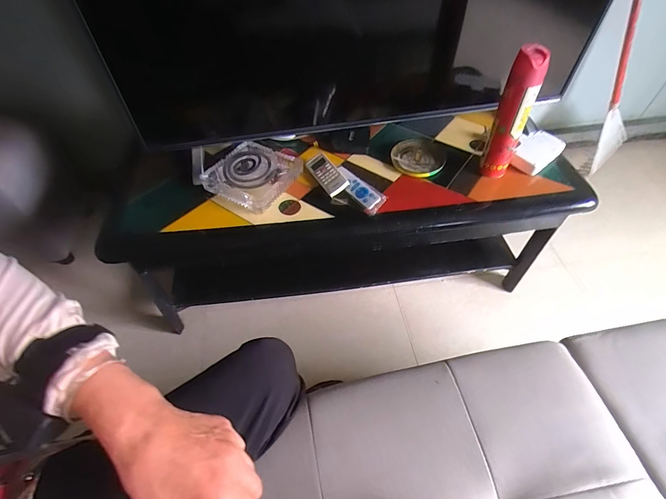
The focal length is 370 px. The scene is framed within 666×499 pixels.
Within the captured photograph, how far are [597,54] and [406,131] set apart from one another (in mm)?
1029

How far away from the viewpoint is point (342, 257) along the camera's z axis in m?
0.914

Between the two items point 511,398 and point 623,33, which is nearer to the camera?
point 511,398

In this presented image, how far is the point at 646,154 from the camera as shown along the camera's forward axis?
1.707 m

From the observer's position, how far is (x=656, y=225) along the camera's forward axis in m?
1.325

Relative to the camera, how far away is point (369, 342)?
1.154 metres

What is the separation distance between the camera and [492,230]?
901mm

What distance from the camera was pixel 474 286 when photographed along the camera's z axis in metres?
1.224

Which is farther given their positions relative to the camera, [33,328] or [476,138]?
[476,138]

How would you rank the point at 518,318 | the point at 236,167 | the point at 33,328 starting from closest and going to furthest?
the point at 33,328 < the point at 236,167 < the point at 518,318

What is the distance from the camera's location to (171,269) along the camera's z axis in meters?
0.836

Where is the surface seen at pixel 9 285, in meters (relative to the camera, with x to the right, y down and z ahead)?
(-0.275, 0.031, 0.311)

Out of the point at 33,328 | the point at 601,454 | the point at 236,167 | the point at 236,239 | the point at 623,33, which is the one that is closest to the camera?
the point at 33,328

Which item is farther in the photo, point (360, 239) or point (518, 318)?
point (518, 318)

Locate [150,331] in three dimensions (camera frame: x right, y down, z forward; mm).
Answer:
(-554, 250, 1109)

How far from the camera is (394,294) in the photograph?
1171mm

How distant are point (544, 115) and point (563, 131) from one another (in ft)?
0.369

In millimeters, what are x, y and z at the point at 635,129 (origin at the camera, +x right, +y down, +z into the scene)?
(1479, -586, 1785)

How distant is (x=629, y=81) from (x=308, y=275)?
177.9 centimetres

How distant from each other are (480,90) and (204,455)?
126.2 cm

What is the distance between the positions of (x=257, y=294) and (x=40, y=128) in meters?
0.939

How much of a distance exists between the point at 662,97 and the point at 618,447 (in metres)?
1.914

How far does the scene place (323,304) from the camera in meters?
1.164
